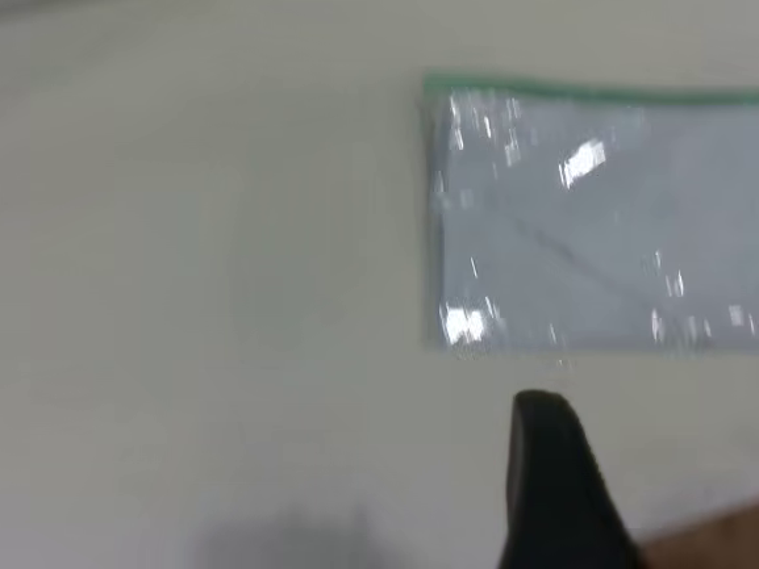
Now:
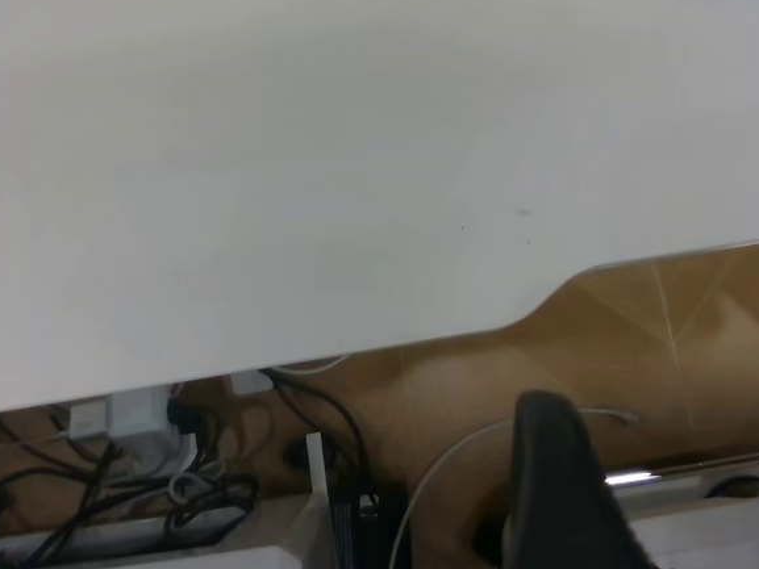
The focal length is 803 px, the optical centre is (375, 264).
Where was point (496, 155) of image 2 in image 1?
[418, 505]
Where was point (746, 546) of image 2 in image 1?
out of view
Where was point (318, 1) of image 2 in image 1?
[271, 400]
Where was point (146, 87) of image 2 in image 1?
[142, 486]
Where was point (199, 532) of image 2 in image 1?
out of view
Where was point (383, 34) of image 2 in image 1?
[322, 419]
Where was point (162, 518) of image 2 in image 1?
out of view
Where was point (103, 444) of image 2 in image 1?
out of view
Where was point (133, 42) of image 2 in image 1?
[129, 451]
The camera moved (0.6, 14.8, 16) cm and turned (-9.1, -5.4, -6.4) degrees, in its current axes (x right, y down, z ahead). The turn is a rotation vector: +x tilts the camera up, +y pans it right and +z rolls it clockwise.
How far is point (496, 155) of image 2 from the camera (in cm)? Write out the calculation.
Same point in image 1: (418, 505)
Lens distortion: small
With the camera's turn undone = (418, 505) rotated by (9.1, 5.4, 6.4) degrees = (472, 380)
Disparity in y = 380 - 155 = 225 px
Pixels from centre = 380 - 264 = 116 px
Depth = (focal length · move down - pixels from centre · move ahead) / disparity = (803 · 14.8 - 116 · 16) / 225 = (11884.4 - 1856) / 225 = 10028.4 / 225 = 44.6 cm
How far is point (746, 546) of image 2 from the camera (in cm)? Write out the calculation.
Same point in image 1: out of view, so can't triangulate
Estimated depth ≈ 69.6 cm
